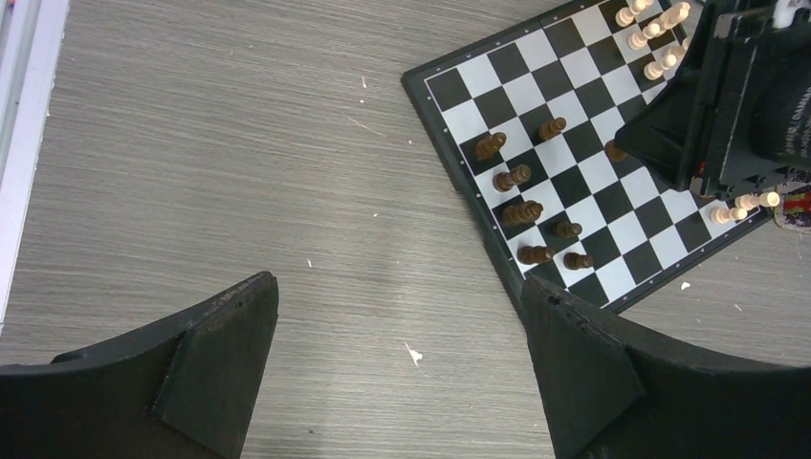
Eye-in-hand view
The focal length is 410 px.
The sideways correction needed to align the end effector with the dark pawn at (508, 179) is 8.6 cm to the right.
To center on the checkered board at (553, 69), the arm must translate right.
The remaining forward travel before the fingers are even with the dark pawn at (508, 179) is 16.7 cm.
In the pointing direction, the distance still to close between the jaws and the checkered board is 27.7 cm.
